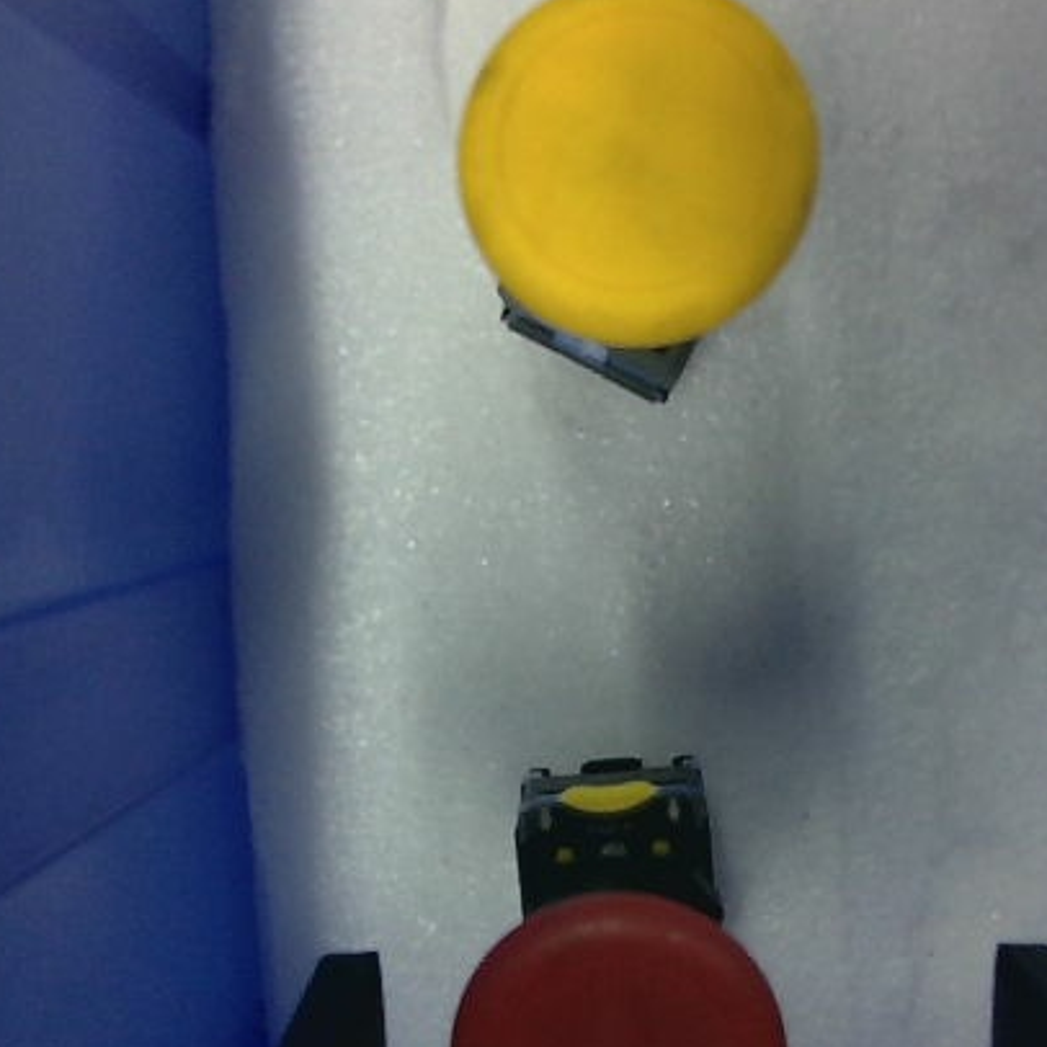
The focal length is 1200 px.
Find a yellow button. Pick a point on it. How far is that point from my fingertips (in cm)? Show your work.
Where the fingertips would meet: at (682, 998), depth ≈ 16.0 cm
Yellow button: at (638, 153), depth ≈ 12.6 cm
Forward = object depth - fingertip depth = 12.6 - 16.0 = -3.4 cm
Right of the fingertips ≈ -0.7 cm
Down from the fingertips ≈ -10.1 cm
Straight-line distance = √(forward² + right² + down²) = √((-3.4)² + (-0.7)² + (-10.1)²) = 10.7 cm
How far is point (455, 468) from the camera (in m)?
0.207
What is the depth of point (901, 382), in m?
0.205
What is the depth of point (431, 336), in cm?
20.6
